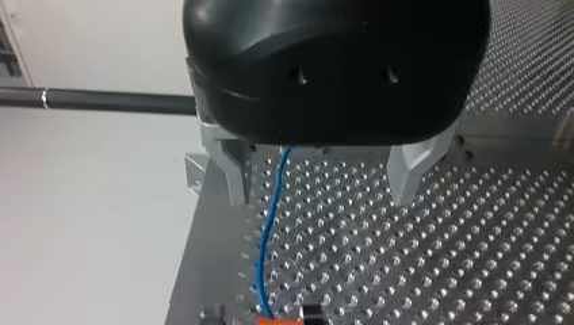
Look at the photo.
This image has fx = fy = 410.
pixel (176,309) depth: 0.29m
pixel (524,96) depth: 0.59m
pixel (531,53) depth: 0.72m
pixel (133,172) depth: 0.44m
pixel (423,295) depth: 0.31m
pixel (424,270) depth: 0.33m
